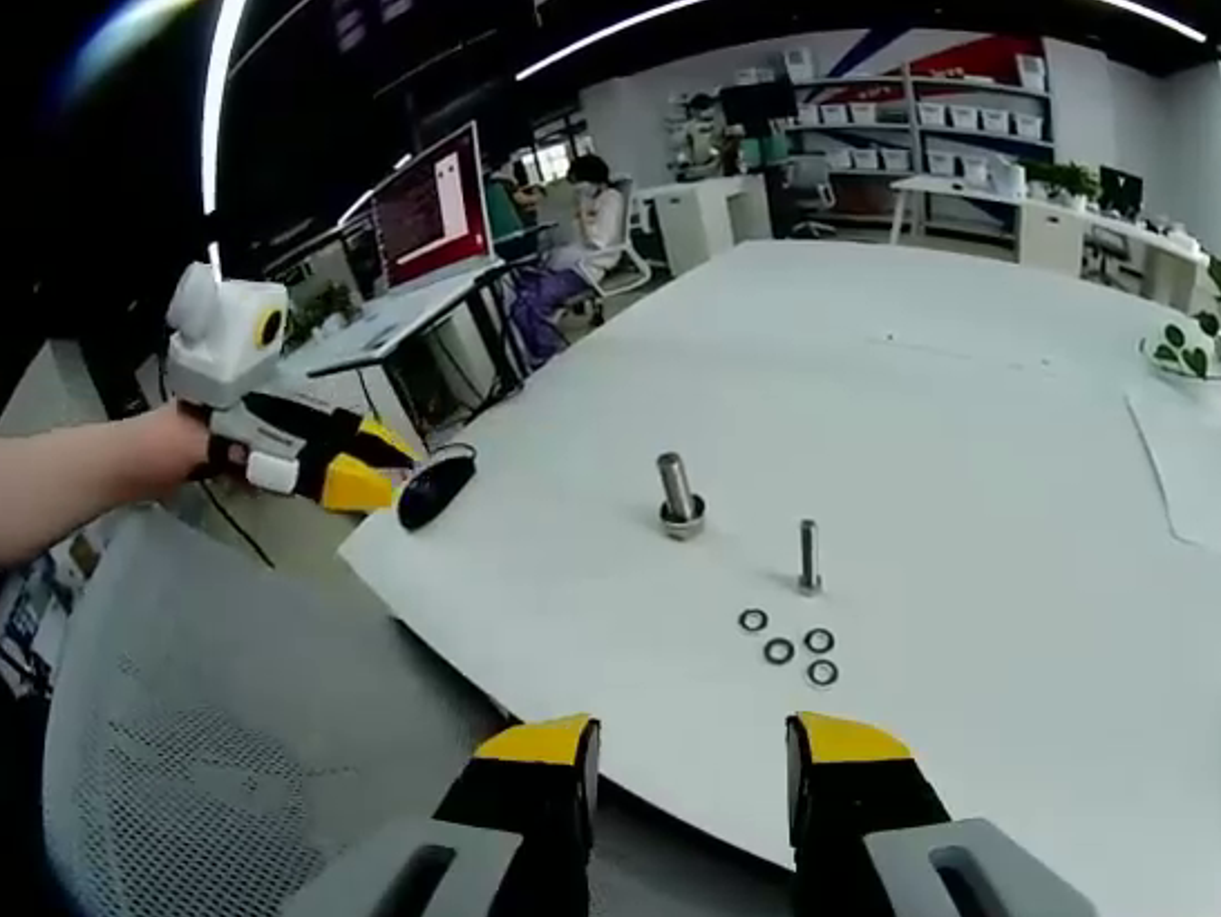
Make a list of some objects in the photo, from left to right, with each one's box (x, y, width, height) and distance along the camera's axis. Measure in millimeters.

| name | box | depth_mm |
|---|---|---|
| computer monitor | [371, 123, 121, 166] | 621 |
| black computer mouse | [396, 454, 80, 76] | 487 |
| white storage bin | [881, 148, 29, 24] | 3671 |
| white storage bin | [926, 150, 31, 29] | 3355 |

